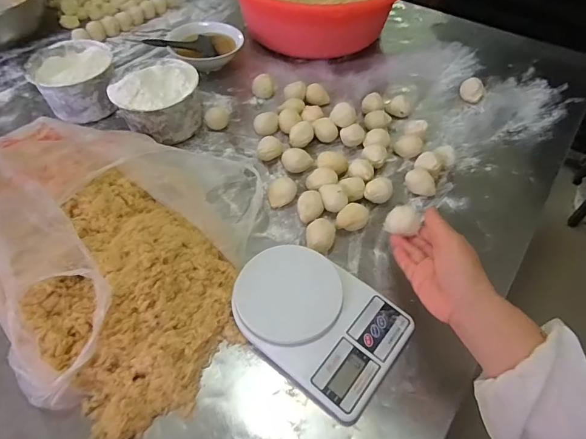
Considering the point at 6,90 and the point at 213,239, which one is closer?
the point at 213,239

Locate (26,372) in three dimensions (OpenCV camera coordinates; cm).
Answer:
(-28.5, 16.4, 40.6)

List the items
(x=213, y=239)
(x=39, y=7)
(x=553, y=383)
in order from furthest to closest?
(x=39, y=7) > (x=213, y=239) > (x=553, y=383)

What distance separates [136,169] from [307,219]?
0.859ft

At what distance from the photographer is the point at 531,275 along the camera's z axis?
1.355 meters

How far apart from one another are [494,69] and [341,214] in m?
0.710

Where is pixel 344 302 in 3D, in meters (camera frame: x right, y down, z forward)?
(0.066, 0.106, 0.484)

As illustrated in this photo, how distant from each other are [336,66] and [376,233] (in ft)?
1.549

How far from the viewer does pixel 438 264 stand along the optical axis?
15.93 inches

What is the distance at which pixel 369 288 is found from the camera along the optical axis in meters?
0.502

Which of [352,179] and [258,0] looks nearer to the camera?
[352,179]

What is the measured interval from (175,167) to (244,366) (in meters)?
0.309

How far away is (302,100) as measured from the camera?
2.465 ft

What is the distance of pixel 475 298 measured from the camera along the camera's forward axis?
1.224ft

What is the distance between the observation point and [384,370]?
1.475 feet

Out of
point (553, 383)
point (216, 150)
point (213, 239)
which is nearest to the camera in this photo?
point (553, 383)

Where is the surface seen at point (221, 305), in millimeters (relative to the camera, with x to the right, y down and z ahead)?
(-91, 111, 486)

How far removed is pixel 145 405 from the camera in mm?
421

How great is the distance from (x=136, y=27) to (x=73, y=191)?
63.0cm

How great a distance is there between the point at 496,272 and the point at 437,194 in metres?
0.149

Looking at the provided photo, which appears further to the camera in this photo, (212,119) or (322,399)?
(212,119)

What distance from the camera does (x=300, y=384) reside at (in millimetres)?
438

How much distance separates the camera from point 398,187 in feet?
2.079
